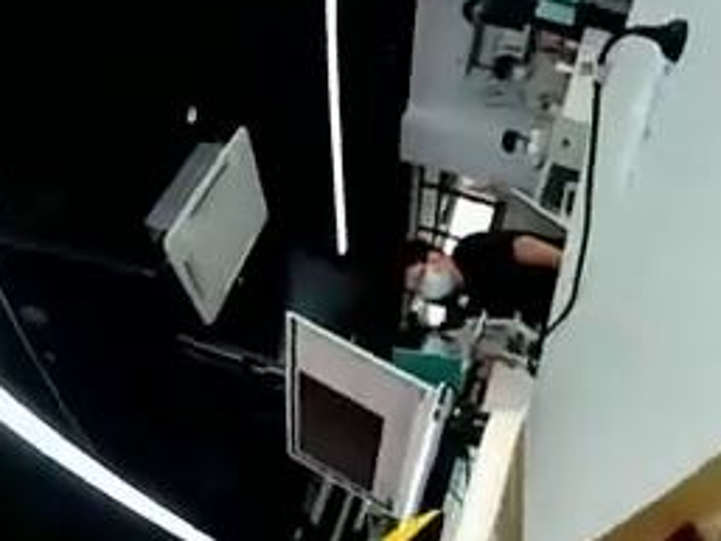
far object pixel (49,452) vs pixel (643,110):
pixel (49,452)
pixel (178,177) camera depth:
3.36 metres
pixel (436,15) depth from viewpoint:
5.34 metres
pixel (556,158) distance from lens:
3.53 metres
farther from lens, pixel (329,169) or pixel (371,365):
pixel (329,169)
